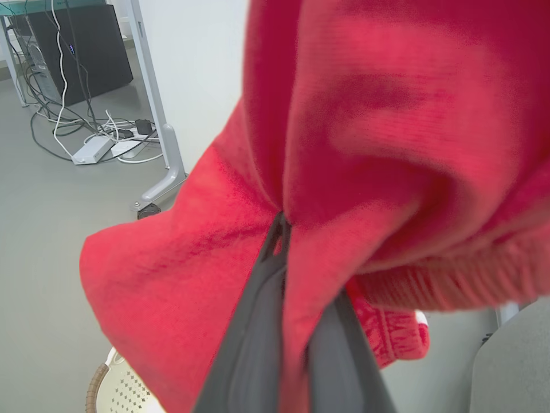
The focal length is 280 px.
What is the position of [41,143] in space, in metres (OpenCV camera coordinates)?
(-1.023, -0.278, 1.266)

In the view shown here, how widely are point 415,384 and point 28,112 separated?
2065 millimetres

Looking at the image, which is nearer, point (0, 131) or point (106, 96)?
point (0, 131)

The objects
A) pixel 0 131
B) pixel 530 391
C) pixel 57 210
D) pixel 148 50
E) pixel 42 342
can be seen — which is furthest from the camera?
pixel 0 131

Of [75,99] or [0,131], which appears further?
[75,99]

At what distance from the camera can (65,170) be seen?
1.09 m

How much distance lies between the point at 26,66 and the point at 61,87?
214 mm

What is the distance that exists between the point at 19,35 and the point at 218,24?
137.6cm

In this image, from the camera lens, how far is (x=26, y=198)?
958 millimetres

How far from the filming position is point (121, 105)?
156.0cm

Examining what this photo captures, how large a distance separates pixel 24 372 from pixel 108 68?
1631mm

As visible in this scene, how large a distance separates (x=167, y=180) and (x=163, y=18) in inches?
17.22

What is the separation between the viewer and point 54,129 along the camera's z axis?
1360 millimetres

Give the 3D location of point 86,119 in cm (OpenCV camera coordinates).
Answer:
(-92.2, -42.9, 141.6)

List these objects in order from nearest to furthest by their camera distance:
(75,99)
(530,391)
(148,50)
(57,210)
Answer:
(530,391)
(148,50)
(57,210)
(75,99)

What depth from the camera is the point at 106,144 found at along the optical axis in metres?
1.16

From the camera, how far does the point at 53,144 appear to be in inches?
49.21

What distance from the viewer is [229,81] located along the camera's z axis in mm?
647

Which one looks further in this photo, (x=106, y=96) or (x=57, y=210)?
(x=106, y=96)

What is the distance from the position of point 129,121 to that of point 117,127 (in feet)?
0.35

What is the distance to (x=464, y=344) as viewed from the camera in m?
0.56

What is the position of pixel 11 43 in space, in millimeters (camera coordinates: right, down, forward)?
(-1277, -787, 1362)

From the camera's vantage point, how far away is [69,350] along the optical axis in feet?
1.89
